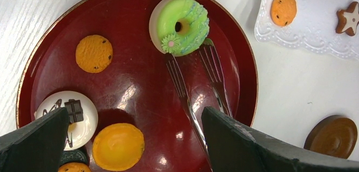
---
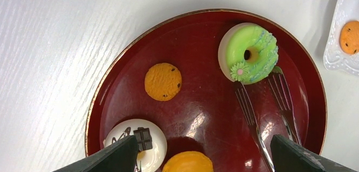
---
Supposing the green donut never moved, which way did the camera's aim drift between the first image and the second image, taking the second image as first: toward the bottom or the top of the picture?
the bottom
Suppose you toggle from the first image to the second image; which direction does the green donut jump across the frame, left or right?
right
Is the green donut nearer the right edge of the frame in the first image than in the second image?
no
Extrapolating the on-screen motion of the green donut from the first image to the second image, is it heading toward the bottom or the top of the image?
the bottom
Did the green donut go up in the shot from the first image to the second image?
no
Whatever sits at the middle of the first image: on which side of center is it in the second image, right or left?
right
